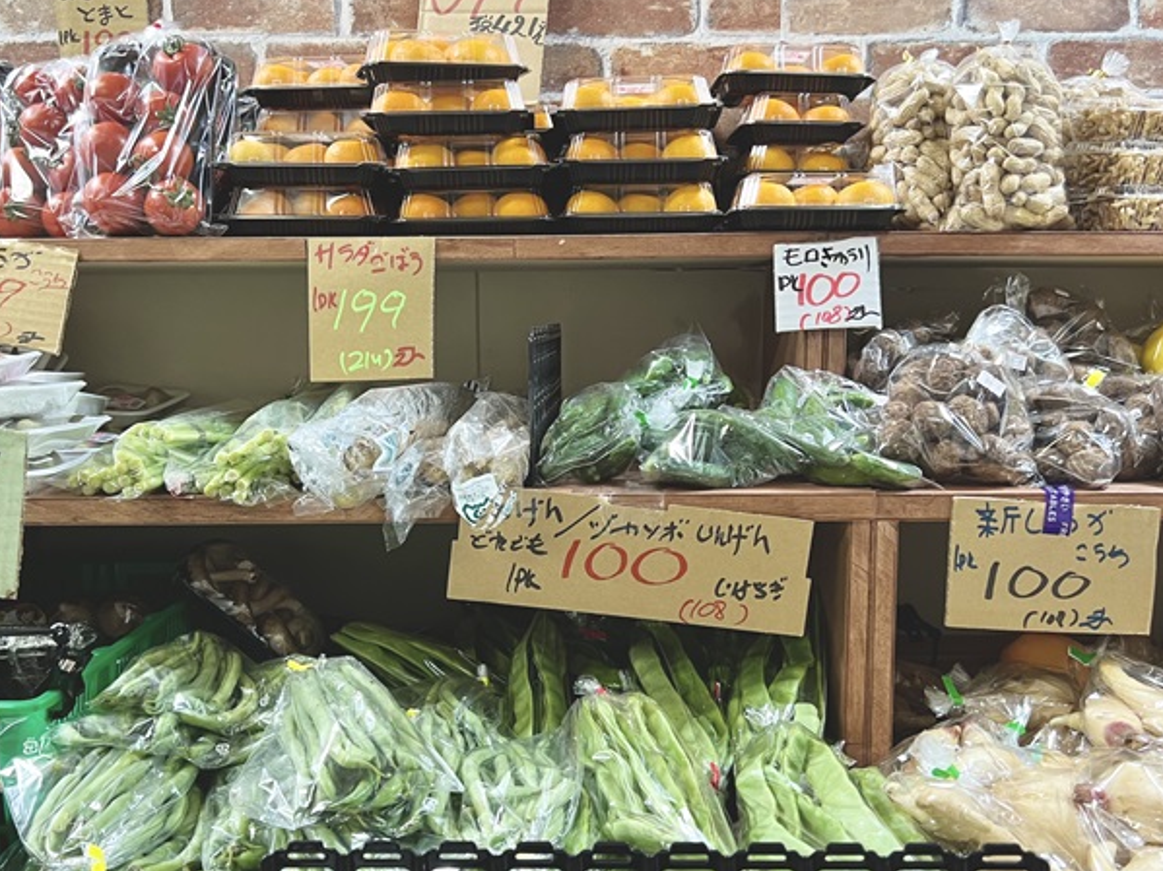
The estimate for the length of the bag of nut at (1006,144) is 19 cm.
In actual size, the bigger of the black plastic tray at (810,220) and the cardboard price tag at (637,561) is the cardboard price tag.
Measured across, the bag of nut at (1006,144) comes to 11 cm.
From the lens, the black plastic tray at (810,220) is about 151 cm away.
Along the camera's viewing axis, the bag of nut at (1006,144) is 151 cm out.
